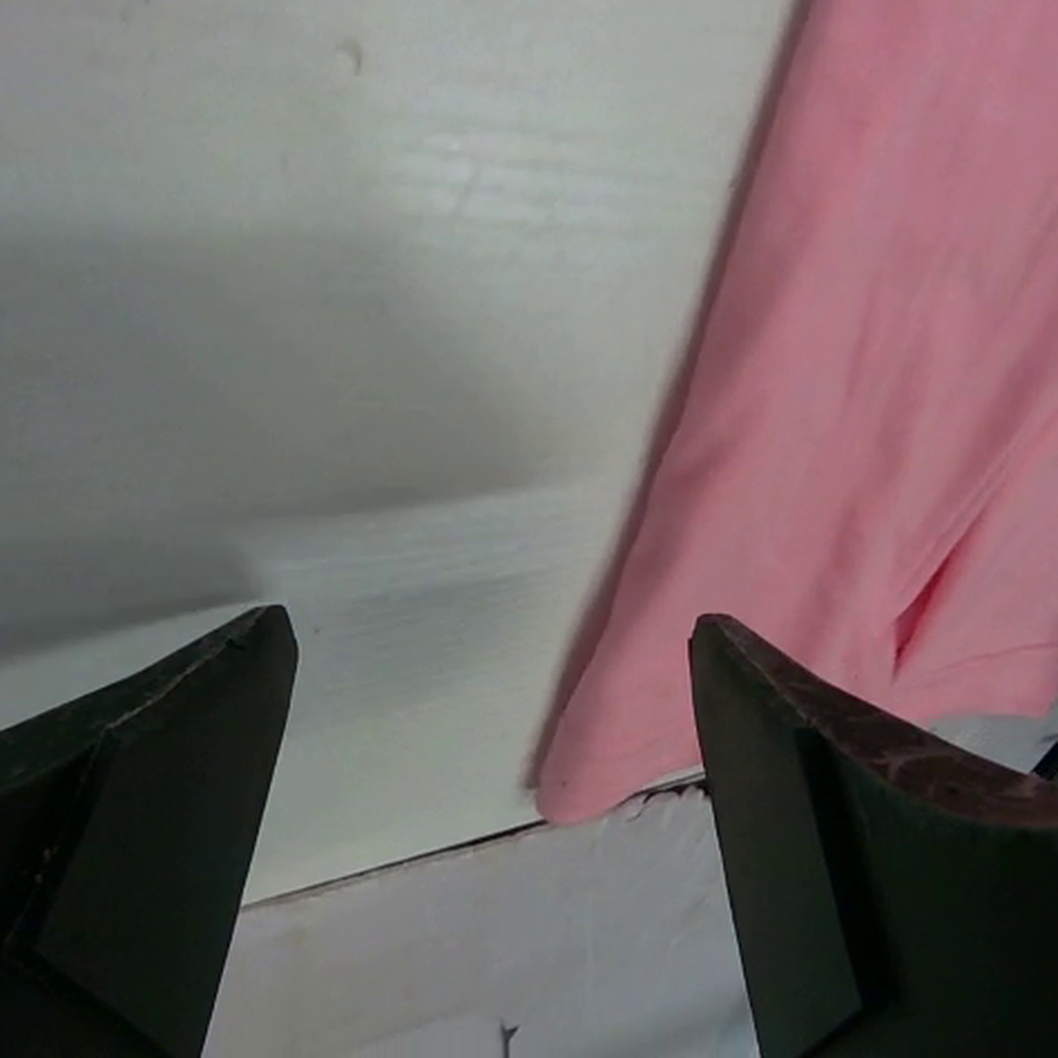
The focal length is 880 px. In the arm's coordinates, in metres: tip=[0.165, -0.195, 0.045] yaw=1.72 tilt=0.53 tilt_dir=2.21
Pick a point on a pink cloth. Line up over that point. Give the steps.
Pink cloth: pixel (974, 356)
Spot straight below the gripper: (429, 546)
Offset right in the picture ≈ 0.131 m
Offset up in the picture ≈ 0.016 m
Picture right, in the arm's axes = (cos(yaw), sin(yaw)) = (cos(1.72), sin(1.72)) = (-0.149, 0.989)
Picture up, in the arm's axes = (-sin(yaw), cos(yaw)) = (-0.989, -0.149)
Move = offset right * picture right + offset up * picture up = 0.131 * (-0.149, 0.989) + 0.016 * (-0.989, -0.149) = (-0.035, 0.127) m
Goal = tip + move = (0.165, -0.195) + (-0.035, 0.127) = (0.130, -0.068) m
Distance to move = sqrt((-0.035)^2 + 0.127^2) = 0.132 m
Lined up already (within 0.02 m)? 0.132 >= 0.02, so no
